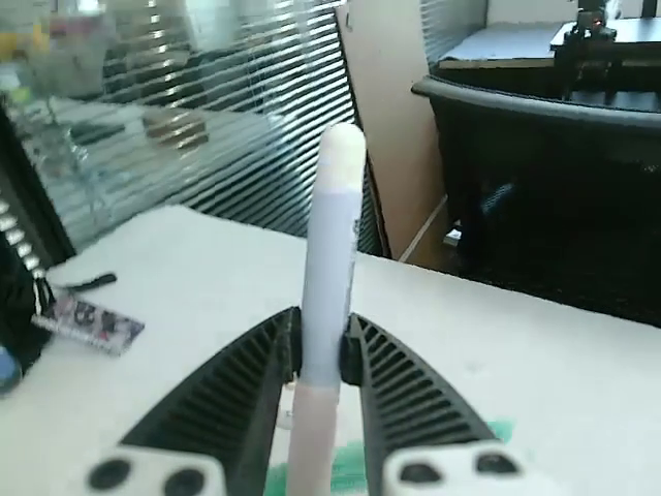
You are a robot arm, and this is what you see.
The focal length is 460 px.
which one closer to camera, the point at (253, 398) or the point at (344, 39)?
The point at (253, 398)
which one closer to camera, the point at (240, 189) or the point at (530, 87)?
The point at (240, 189)
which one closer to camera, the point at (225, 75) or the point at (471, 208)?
The point at (471, 208)
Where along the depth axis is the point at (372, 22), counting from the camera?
118.9 cm
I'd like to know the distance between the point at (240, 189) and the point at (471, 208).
52.8 cm
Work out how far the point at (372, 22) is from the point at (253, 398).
125.4 cm
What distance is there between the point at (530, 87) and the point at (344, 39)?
65.8 cm
